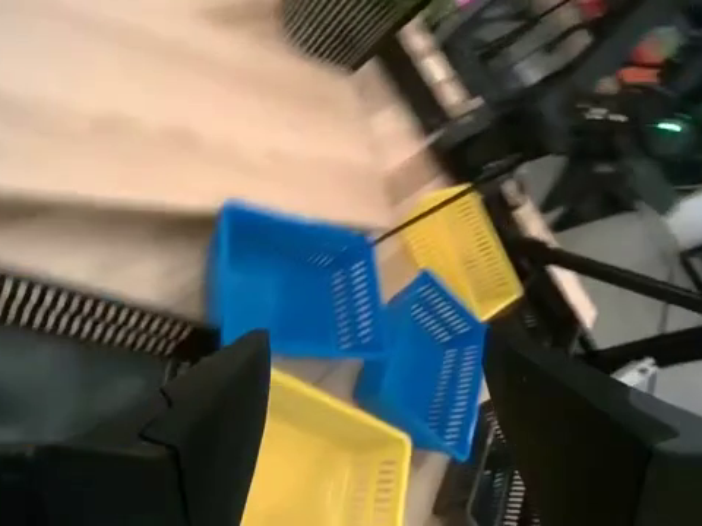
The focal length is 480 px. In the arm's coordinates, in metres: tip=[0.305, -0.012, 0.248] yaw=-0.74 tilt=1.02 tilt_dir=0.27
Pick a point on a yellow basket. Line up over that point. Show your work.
Yellow basket: at (334, 458)
Spot straight below the gripper: (70, 442)
Offset right in the image ≈ 0.205 m
Offset up in the image ≈ 0.002 m
Image right, in the arm's axes = (cos(yaw), sin(yaw)) = (cos(-0.74), sin(-0.74)) = (0.738, -0.674)
Image up, in the arm's axes = (-sin(yaw), cos(yaw)) = (0.674, 0.738)
Move = offset right * image right + offset up * image up = 0.205 * (0.738, -0.674) + 0.002 * (0.674, 0.738) = (0.153, -0.137) m
Goal = tip + move = (0.305, -0.012) + (0.153, -0.137) = (0.458, -0.149) m
Length of the move = sqrt(0.153^2 + (-0.137)^2) = 0.205 m
Lined up before moving (within 0.02 m)? 0.205 >= 0.02, so no
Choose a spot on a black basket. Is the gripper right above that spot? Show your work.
Black basket: at (31, 355)
Spot straight below the gripper: (70, 442)
Offset right in the image ≈ -0.032 m
Offset up in the image ≈ 0.048 m
Image right, in the arm's axes = (cos(yaw), sin(yaw)) = (cos(-0.74), sin(-0.74)) = (0.738, -0.674)
Image up, in the arm's axes = (-sin(yaw), cos(yaw)) = (0.674, 0.738)
Move = offset right * image right + offset up * image up = -0.032 * (0.738, -0.674) + 0.048 * (0.674, 0.738) = (0.009, 0.057) m
Goal = tip + move = (0.305, -0.012) + (0.009, 0.057) = (0.314, 0.045) m
Length of the move = sqrt(0.009^2 + 0.057^2) = 0.058 m
Lined up (within 0.02 m)? 0.058 >= 0.02, so no
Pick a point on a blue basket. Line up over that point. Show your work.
Blue basket: at (291, 279)
Spot straight below the gripper: (70, 442)
Offset right in the image ≈ 0.155 m
Offset up in the image ≈ 0.154 m
Image right, in the arm's axes = (cos(yaw), sin(yaw)) = (cos(-0.74), sin(-0.74)) = (0.738, -0.674)
Image up, in the arm's axes = (-sin(yaw), cos(yaw)) = (0.674, 0.738)
Move = offset right * image right + offset up * image up = 0.155 * (0.738, -0.674) + 0.154 * (0.674, 0.738) = (0.218, 0.009) m
Goal = tip + move = (0.305, -0.012) + (0.218, 0.009) = (0.523, -0.003) m
Length of the move = sqrt(0.218^2 + 0.009^2) = 0.218 m
Lined up before moving (within 0.02 m)? 0.218 >= 0.02, so no
